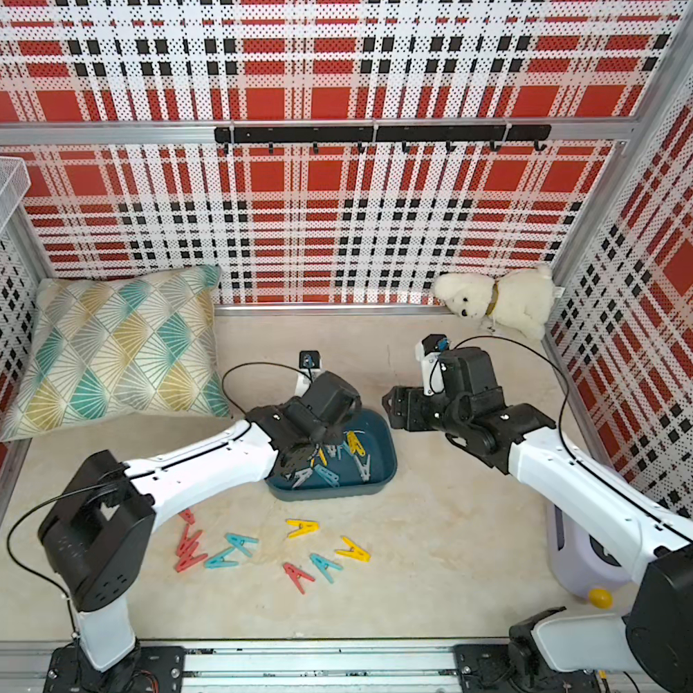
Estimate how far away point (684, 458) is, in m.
0.84
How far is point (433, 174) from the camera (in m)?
1.02
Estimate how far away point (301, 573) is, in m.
0.85
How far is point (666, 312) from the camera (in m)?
0.89
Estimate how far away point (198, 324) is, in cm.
103.3
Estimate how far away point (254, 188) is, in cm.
104.0
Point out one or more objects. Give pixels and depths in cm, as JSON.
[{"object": "grey clothespin", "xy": [366, 469], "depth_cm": 95.4}, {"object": "yellow clothespin", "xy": [303, 527], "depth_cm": 88.8}, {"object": "white plush dog toy", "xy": [523, 300], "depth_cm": 115.8}, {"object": "patterned teal yellow pillow", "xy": [136, 346], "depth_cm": 94.7}, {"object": "teal clothespin", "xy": [214, 561], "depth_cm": 85.0}, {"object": "teal clothespin", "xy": [241, 541], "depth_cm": 88.0}]
